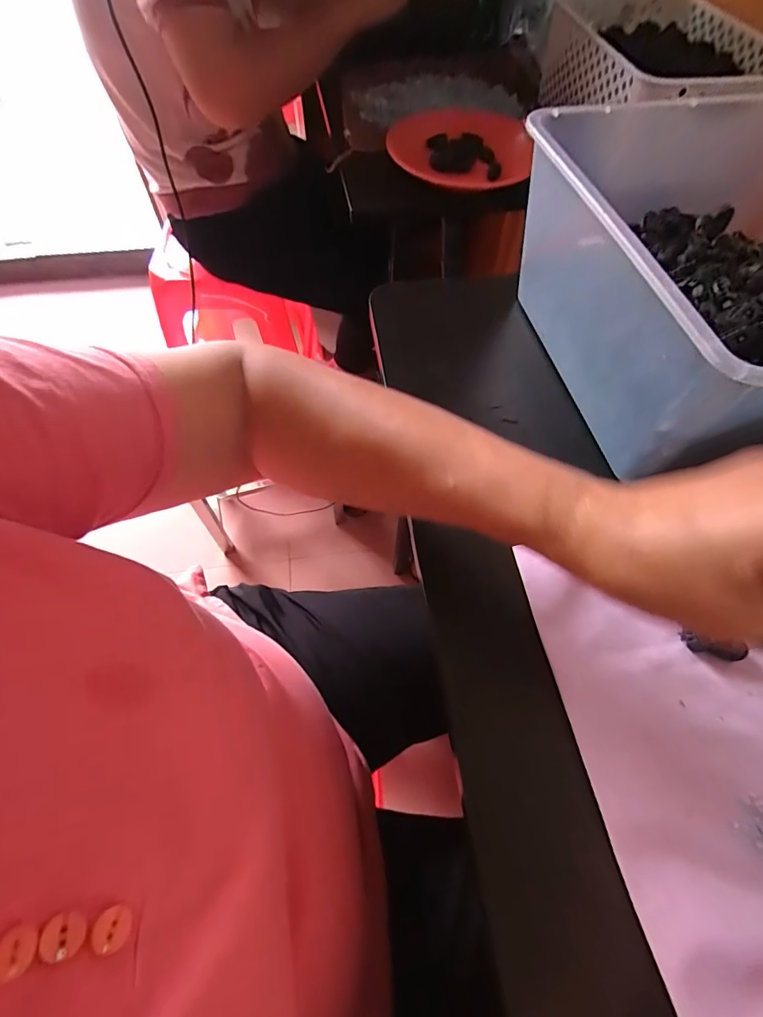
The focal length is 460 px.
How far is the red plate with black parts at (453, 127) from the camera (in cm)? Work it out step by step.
Edges: (386, 149), (532, 149)
Physical span ≈ 18.8 cm
Span in the image = 532 - 386 = 146 px
Depth = focal length * physical span / span in the image = 460 * 18.8 / 146 = 59.2 cm
